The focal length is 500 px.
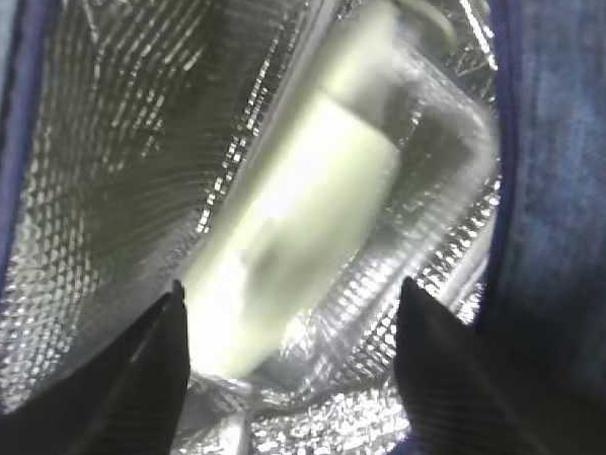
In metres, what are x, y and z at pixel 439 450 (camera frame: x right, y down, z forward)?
(0.025, 0.041, 0.094)

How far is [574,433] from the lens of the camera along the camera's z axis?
0.065 metres

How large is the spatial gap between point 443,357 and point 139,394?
0.053 metres

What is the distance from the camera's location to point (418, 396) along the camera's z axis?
0.105 m

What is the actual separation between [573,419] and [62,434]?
6.8 cm

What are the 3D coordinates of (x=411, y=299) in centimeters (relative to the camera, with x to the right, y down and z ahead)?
(2.4, 1.6, 11.0)

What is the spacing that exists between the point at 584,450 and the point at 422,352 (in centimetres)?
4.2

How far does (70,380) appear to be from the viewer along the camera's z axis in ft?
0.262

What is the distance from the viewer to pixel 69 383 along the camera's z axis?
3.10 inches

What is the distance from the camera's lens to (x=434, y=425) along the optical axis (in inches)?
3.81

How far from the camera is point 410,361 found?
109mm

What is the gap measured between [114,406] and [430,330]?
0.189 ft

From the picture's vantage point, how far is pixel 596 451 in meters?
0.061

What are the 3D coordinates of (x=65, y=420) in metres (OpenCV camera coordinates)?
(-0.032, 0.026, 0.068)

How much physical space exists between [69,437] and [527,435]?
5.8cm

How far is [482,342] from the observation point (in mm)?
92

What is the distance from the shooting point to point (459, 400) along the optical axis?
0.083 meters
